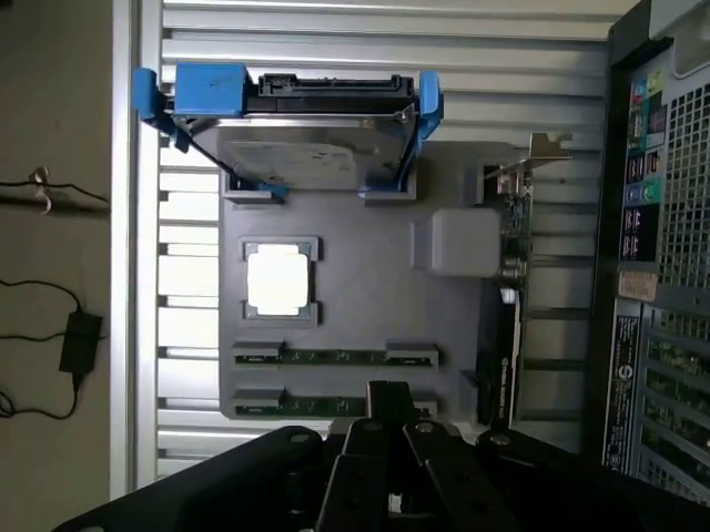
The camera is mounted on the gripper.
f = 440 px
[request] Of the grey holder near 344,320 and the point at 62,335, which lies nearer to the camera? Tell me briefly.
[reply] Looks like the grey holder near 344,320.
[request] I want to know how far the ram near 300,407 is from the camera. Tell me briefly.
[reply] About 31.9 centimetres from the camera.
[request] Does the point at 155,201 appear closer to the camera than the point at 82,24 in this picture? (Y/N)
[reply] Y
